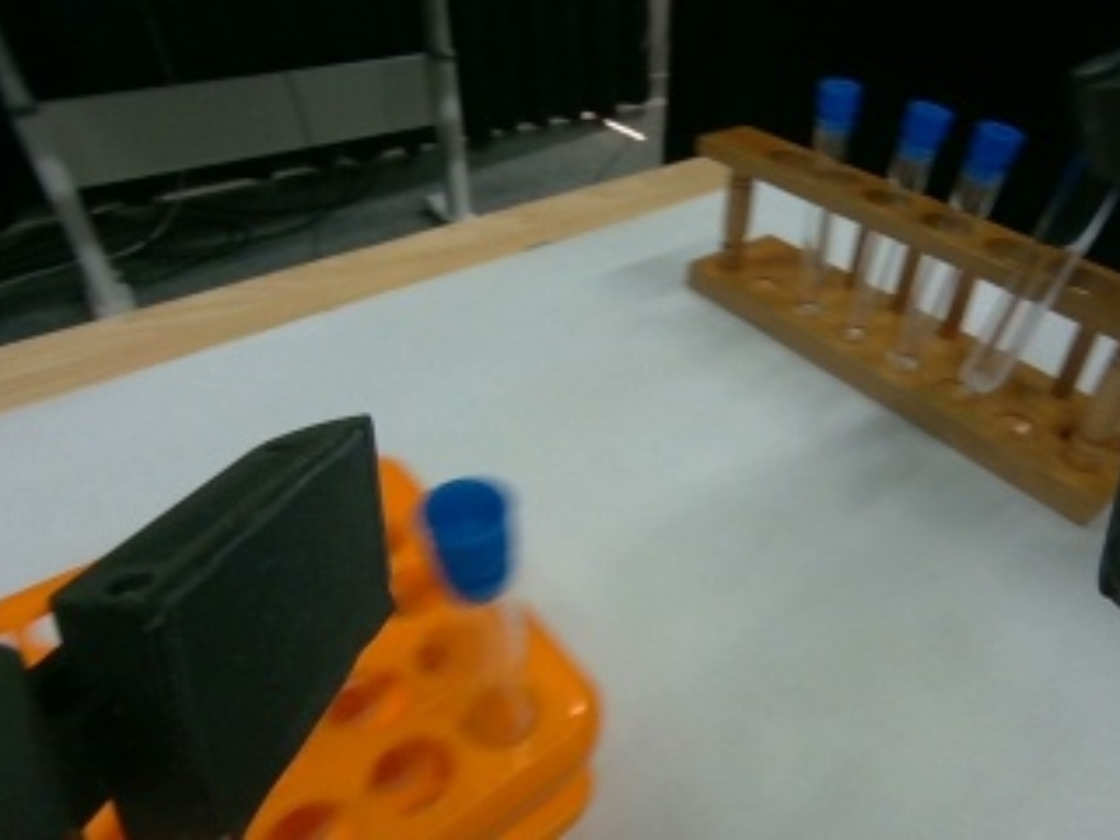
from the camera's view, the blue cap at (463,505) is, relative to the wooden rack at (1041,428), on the left.
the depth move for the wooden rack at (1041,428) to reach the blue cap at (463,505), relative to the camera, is closer
